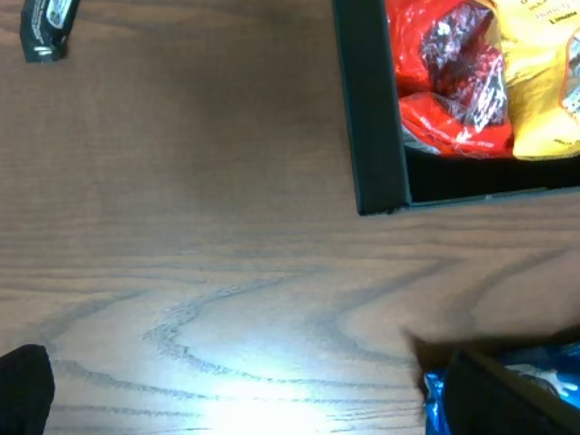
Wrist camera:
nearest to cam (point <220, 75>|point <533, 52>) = point <533, 52>
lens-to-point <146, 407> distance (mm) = 284
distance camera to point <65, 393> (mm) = 277
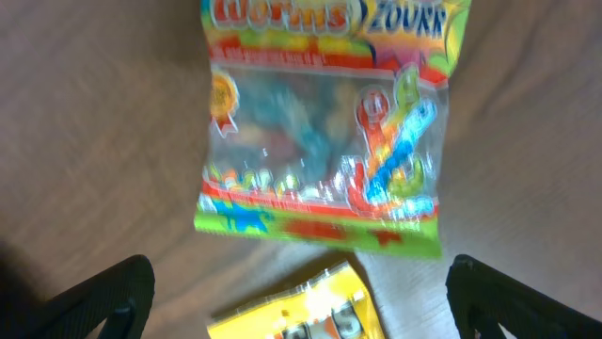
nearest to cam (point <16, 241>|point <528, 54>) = point <528, 54>
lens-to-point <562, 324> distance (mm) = 59
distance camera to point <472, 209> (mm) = 180
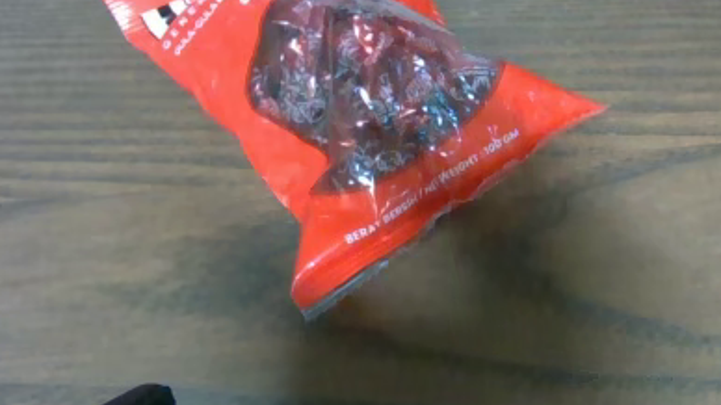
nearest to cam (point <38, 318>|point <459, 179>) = point <459, 179>
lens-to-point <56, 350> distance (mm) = 212
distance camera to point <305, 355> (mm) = 199
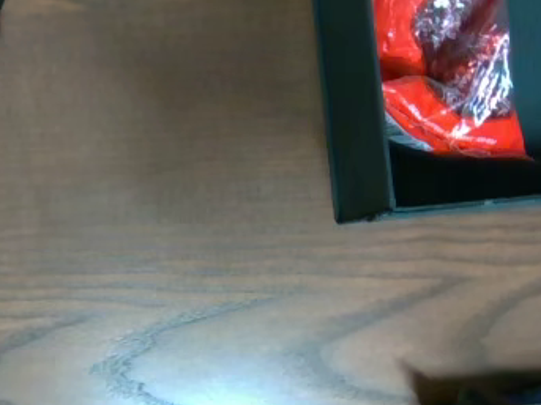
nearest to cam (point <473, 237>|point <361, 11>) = point <361, 11>
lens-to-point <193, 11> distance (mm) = 305
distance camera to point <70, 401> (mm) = 276
